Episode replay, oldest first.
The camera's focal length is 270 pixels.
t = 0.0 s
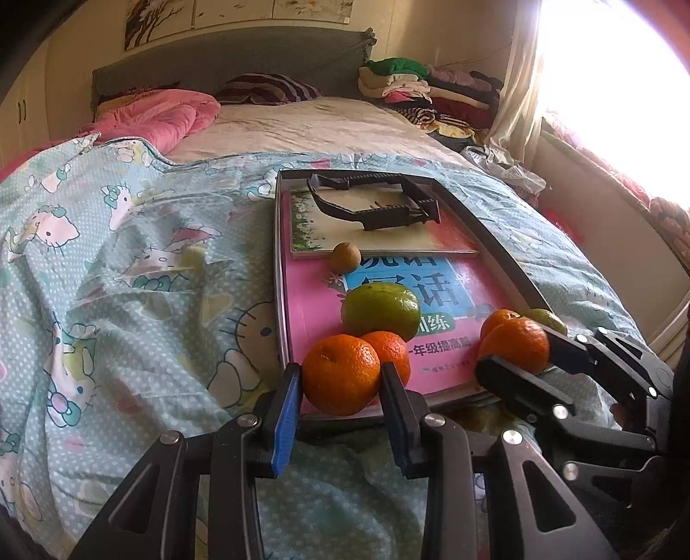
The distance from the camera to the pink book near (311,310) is 19.7cm.
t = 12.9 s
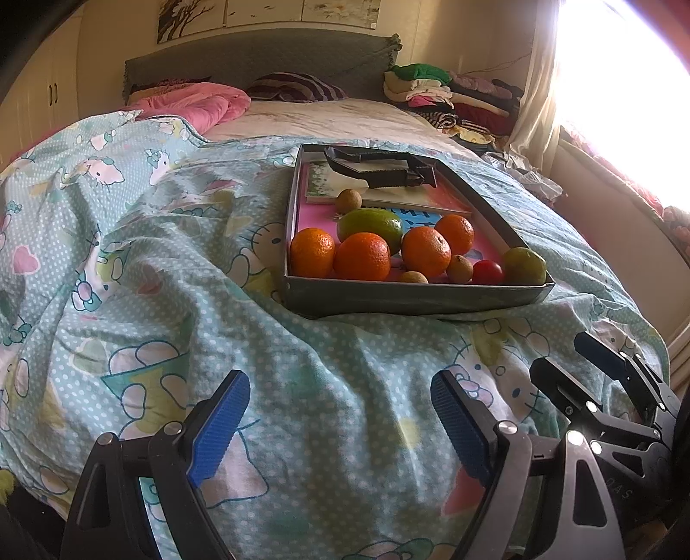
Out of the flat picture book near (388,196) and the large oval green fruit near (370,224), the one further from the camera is the flat picture book.
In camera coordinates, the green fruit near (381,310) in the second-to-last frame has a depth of 16.3cm.
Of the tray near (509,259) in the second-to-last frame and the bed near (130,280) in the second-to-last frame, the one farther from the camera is the tray.
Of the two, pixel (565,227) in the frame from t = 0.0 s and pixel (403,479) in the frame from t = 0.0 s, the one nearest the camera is pixel (403,479) in the frame from t = 0.0 s.
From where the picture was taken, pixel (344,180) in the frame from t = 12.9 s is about 30.2cm away.
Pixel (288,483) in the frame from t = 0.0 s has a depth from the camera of 10.6cm.
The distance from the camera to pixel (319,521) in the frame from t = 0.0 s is 9.9cm.
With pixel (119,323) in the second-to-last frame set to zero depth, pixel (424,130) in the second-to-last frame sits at 114.1cm.
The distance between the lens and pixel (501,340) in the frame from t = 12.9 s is 18.3cm.
